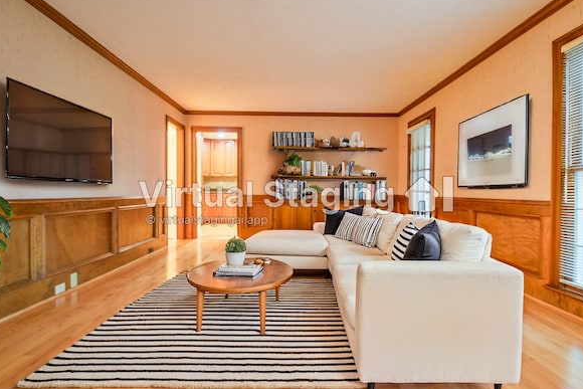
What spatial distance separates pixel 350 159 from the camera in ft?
19.1

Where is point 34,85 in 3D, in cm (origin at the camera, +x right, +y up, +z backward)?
(-213, 90, -249)

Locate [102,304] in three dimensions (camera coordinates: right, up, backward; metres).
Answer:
(-1.64, -0.96, -2.56)

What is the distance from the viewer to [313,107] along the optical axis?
5.30 meters

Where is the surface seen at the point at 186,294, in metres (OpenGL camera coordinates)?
(-1.00, -0.96, -2.80)

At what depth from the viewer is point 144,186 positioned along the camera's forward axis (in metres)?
4.31

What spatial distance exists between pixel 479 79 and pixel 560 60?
3.25 ft

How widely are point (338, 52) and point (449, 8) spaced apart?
3.73 feet

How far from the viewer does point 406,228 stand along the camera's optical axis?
7.42 ft

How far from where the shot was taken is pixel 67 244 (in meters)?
2.84

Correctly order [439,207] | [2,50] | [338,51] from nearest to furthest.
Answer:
[2,50]
[338,51]
[439,207]

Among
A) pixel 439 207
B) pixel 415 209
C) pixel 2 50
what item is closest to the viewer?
pixel 2 50

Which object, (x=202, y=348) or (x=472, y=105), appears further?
(x=472, y=105)

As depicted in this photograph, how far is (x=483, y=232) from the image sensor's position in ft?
5.78

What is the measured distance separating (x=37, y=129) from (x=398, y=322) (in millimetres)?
3020

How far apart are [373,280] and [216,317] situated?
1.45m

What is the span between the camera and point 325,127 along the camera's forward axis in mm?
5709

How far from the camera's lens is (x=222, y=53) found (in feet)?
10.9

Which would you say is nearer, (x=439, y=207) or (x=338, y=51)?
(x=338, y=51)

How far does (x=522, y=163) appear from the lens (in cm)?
268

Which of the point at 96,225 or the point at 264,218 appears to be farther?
the point at 264,218

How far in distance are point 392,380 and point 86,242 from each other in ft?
10.4

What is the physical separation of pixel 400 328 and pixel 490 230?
8.10 feet
